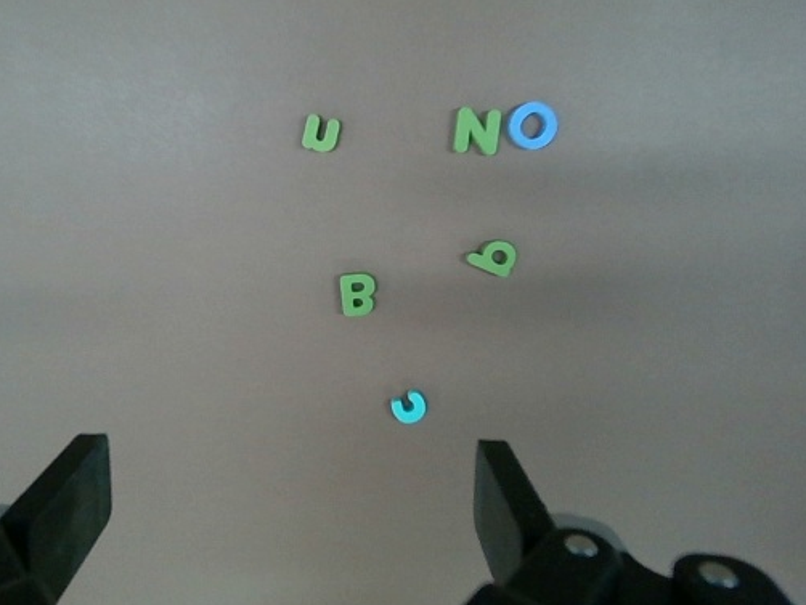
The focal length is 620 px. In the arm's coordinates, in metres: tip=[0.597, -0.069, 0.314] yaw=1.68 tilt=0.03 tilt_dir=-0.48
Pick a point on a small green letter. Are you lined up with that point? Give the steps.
Small green letter: at (357, 288)
Going straight down, the gripper lands at: (326, 271)
Error right in the picture ≈ 0.023 m
Error up in the picture ≈ -0.013 m
Picture right, in the arm's axes = (cos(yaw), sin(yaw)) = (cos(1.68), sin(1.68)) = (-0.109, 0.994)
Picture up, in the arm's axes = (-sin(yaw), cos(yaw)) = (-0.994, -0.109)
Move = error right * picture right + error up * picture up = 0.023 * (-0.109, 0.994) + (-0.013) * (-0.994, -0.109) = (0.010, 0.024) m
New position = tip + move = (0.597, -0.069) + (0.010, 0.024) = (0.607, -0.045) m
Length of the move = sqrt(0.010^2 + 0.024^2) = 0.026 m
Lined up (within 0.02 m)? 0.026 >= 0.02, so no
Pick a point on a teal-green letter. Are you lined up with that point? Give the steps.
Teal-green letter: at (315, 140)
Going straight down, the gripper lands at: (326, 271)
Error right in the picture ≈ -0.006 m
Error up in the picture ≈ 0.096 m
Picture right, in the arm's axes = (cos(yaw), sin(yaw)) = (cos(1.68), sin(1.68)) = (-0.109, 0.994)
Picture up, in the arm's axes = (-sin(yaw), cos(yaw)) = (-0.994, -0.109)
Move = error right * picture right + error up * picture up = -0.006 * (-0.109, 0.994) + 0.096 * (-0.994, -0.109) = (-0.095, -0.016) m
New position = tip + move = (0.597, -0.069) + (-0.095, -0.016) = (0.502, -0.085) m
Length of the move = sqrt((-0.095)^2 + (-0.016)^2) = 0.096 m
Lined up (within 0.02 m)? 0.096 >= 0.02, so no
